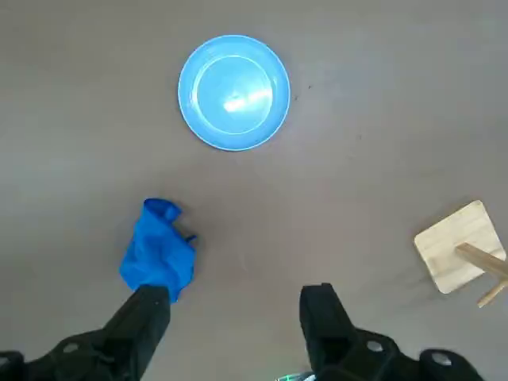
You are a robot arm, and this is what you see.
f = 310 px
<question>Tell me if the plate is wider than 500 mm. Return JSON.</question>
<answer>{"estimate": false}</answer>
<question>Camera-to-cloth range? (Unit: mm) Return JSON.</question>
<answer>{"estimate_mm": 575}</answer>
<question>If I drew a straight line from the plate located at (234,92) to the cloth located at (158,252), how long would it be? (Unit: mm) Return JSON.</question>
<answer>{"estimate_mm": 329}</answer>
